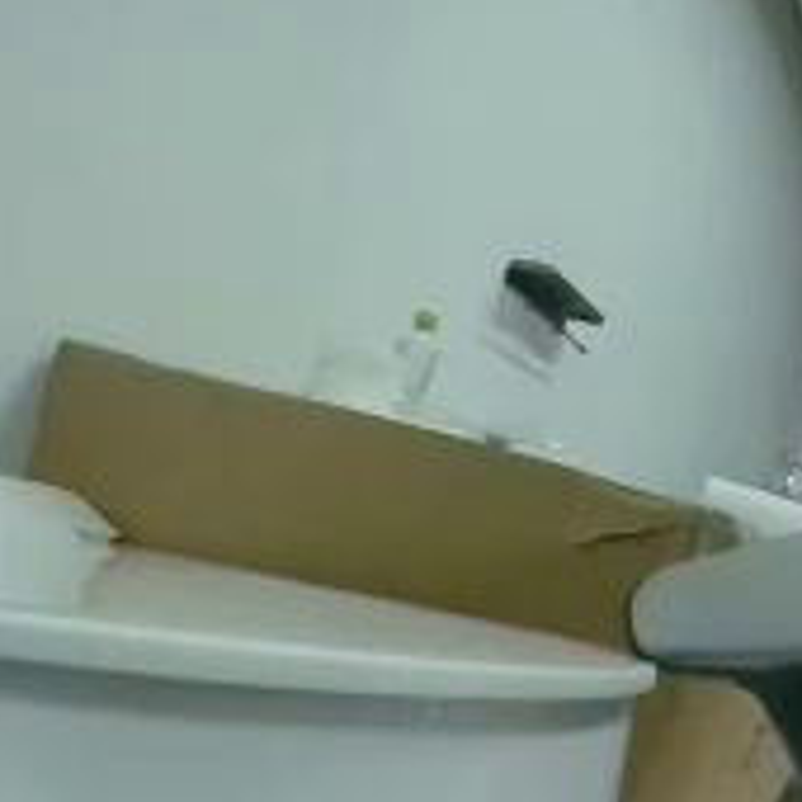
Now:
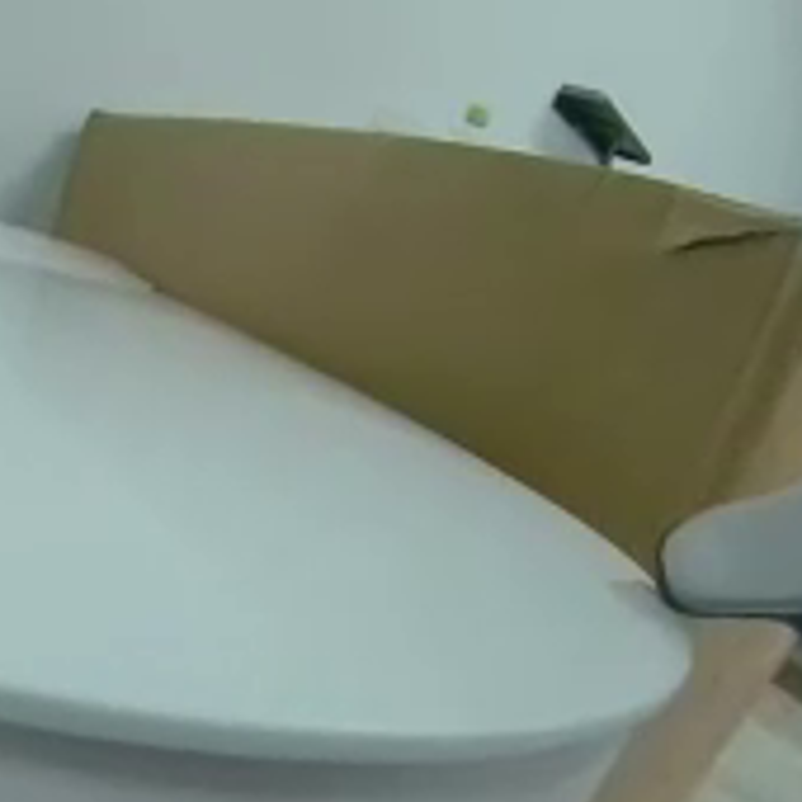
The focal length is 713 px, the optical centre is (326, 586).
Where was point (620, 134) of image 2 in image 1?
[570, 298]
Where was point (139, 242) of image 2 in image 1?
[104, 482]
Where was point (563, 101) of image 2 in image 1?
[513, 275]
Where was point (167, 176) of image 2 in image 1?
[127, 419]
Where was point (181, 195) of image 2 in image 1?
[140, 441]
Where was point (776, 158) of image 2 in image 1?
[726, 289]
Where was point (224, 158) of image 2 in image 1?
[176, 408]
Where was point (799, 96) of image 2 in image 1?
[742, 227]
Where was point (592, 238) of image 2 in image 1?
[506, 524]
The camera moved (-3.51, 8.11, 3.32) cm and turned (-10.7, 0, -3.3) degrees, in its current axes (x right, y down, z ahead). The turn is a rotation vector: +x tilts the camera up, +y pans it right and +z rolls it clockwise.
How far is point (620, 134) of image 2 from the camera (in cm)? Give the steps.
Match in image 1: (570, 298)
Lens distortion: too large to triangulate
Depth by eye ≈ 123.4 cm
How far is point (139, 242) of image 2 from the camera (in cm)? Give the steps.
Match in image 1: (104, 482)
Lens distortion: too large to triangulate
Depth by eye ≈ 62.1 cm
